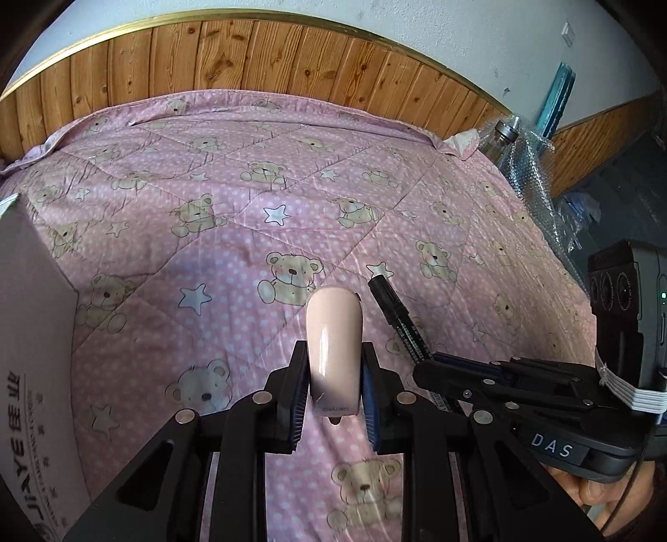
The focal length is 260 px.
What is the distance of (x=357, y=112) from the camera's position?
471 mm

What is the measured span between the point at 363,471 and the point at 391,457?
0.079ft

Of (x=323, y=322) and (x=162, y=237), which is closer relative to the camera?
(x=323, y=322)

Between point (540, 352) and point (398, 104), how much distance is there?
58.3 cm

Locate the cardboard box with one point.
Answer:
(29, 334)

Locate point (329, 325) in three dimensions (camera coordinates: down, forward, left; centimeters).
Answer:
(1.7, 9.9, 0.2)

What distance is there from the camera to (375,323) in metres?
0.221

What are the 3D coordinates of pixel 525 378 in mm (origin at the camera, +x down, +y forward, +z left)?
(62, 124, -124)

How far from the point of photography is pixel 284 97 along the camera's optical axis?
1.299ft

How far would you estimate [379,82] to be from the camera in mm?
427

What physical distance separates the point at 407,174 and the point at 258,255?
0.327m

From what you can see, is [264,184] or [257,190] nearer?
[257,190]

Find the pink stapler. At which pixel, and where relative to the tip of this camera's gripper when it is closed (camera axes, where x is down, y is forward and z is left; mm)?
(334,355), offset (-6, -33, 0)

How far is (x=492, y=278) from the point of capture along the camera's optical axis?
31.3cm

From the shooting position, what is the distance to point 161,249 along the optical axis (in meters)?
0.200

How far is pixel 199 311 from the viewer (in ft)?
0.596

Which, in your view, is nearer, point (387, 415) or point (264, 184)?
point (387, 415)

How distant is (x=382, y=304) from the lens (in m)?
0.172

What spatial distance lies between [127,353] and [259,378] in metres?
0.108
